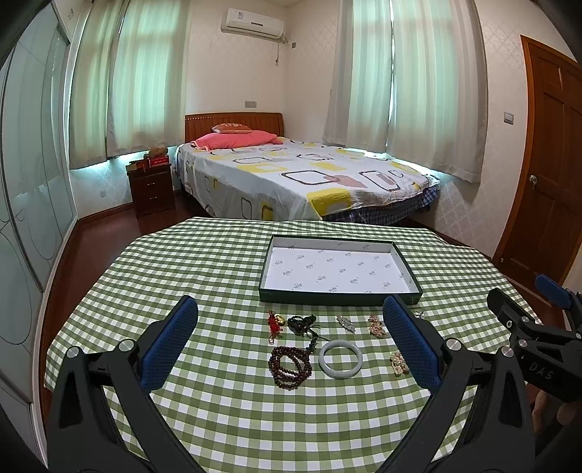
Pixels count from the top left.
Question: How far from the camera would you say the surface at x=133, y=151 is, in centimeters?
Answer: Roughly 179.9 centimeters

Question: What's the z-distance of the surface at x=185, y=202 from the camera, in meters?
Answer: Roughly 2.222 meters

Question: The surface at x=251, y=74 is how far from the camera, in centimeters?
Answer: Roughly 234.2 centimeters

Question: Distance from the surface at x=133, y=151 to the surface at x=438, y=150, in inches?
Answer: Roughly 112.1 inches

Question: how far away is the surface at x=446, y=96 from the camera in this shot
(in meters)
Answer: Roughly 1.174 meters

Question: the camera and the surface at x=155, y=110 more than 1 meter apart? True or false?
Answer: True

